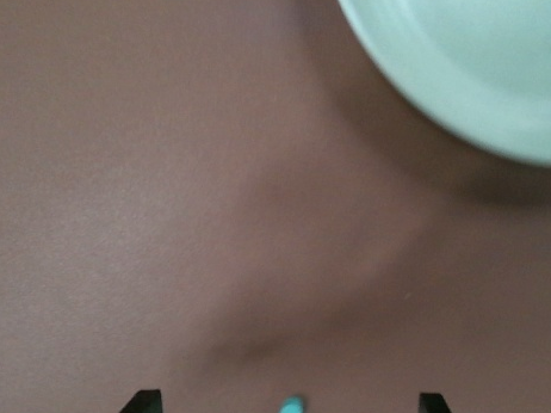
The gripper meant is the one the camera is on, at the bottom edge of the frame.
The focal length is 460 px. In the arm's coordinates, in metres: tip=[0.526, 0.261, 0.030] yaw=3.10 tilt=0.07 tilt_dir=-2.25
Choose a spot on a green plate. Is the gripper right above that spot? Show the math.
Green plate: pixel (469, 29)
Going straight down, the gripper lands at: (295, 370)
Gap right in the image: about 0.072 m
Gap up in the image: about 0.140 m
Image right, in the arm's axes = (cos(yaw), sin(yaw)) = (cos(3.10), sin(3.10)) = (-0.999, 0.042)
Image up, in the arm's axes = (-sin(yaw), cos(yaw)) = (-0.042, -0.999)
Move = gap right * image right + gap up * image up = 0.072 * (-0.999, 0.042) + 0.140 * (-0.042, -0.999) = (-0.078, -0.137) m
New position = tip + move = (0.526, 0.261) + (-0.078, -0.137) = (0.448, 0.124) m
Length of the move = sqrt((-0.078)^2 + (-0.137)^2) = 0.158 m
Lined up (within 0.02 m)? 0.158 >= 0.02, so no
